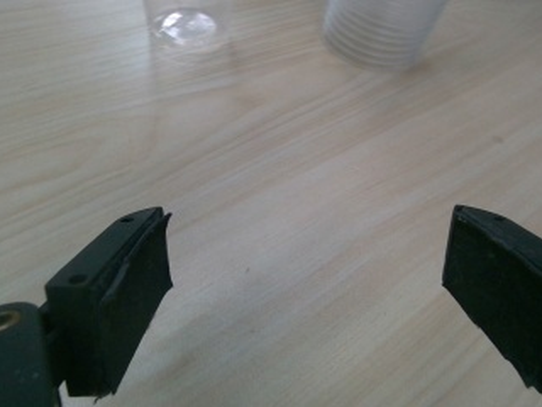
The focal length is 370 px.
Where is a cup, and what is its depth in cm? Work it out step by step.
Position in the image: (376, 29)
Endpoints: (324, 34), (427, 34)
Span in the image = 427 - 324 = 103 px
Real span: about 6.4 cm
Distance = focal length * real span / span in the image = 370 * 6.4 / 103 = 23.0 cm
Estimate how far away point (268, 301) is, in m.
0.146
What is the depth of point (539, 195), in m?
0.201
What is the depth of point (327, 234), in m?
0.167
